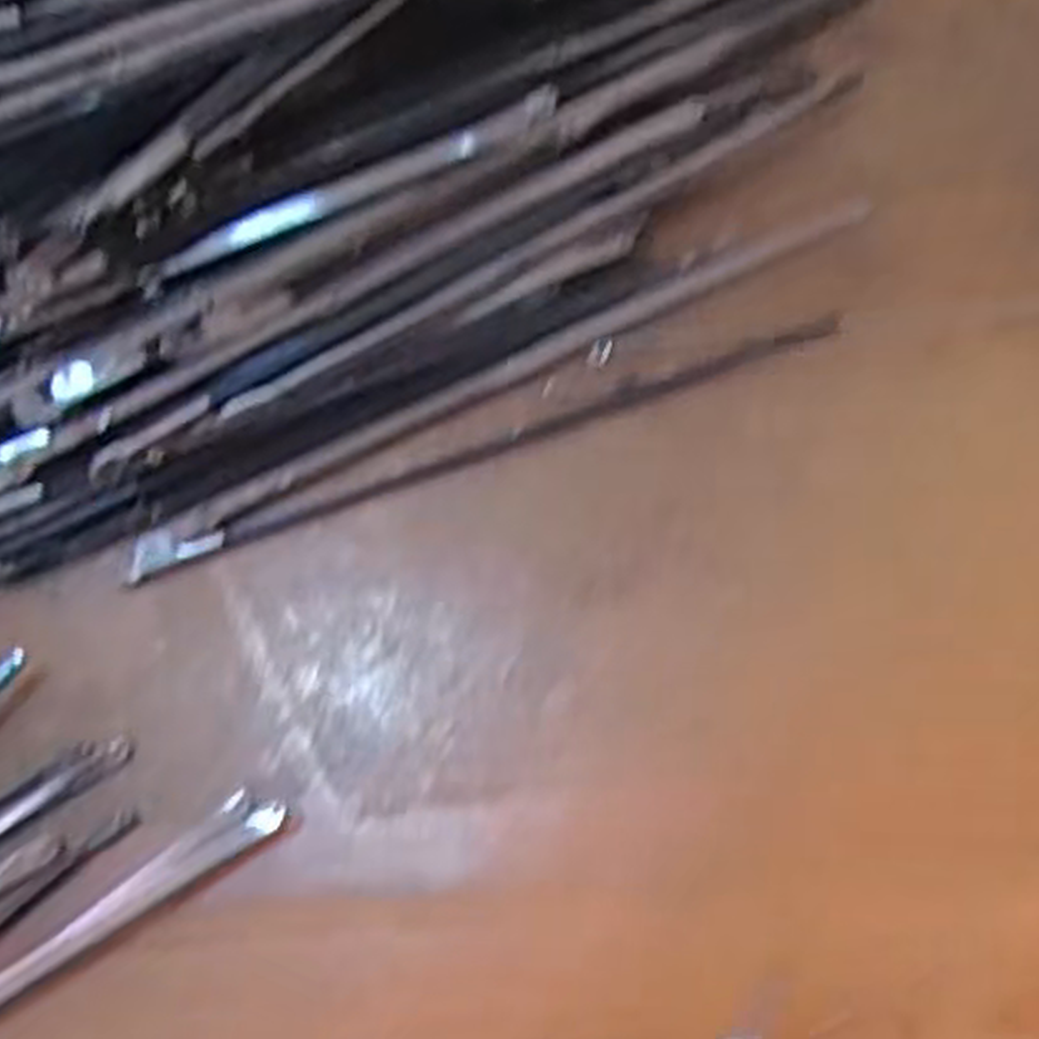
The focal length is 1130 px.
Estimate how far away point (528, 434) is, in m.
0.25
